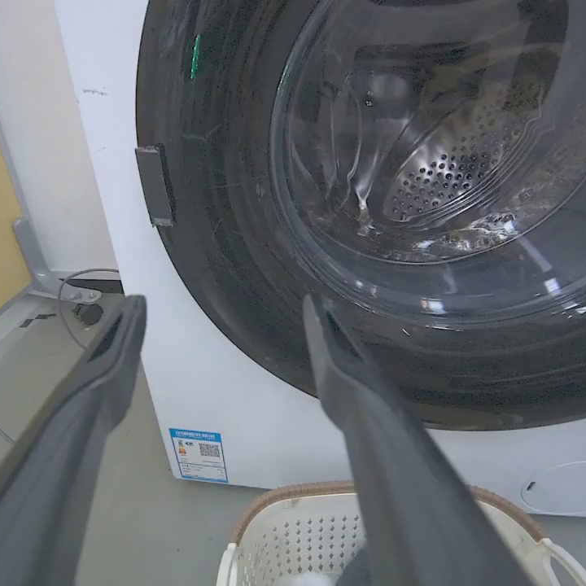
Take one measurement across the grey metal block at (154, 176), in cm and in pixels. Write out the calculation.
Real span ≈ 6.3 cm
Edges: (148, 147), (165, 227)
Apparent span = √((165 − 148)² + (227 − 147)²) = 82 px
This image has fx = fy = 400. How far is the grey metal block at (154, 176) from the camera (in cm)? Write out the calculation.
Depth = focal length × real span ÷ apparent span = 400 × 6.3 ÷ 82 = 30.7 cm
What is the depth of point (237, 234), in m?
0.336
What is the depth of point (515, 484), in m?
0.466
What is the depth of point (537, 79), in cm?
29.4
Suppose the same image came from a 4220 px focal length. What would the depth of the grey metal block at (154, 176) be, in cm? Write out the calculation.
Depth = focal length × real span ÷ apparent span = 4220 × 6.3 ÷ 82 = 324.2 cm
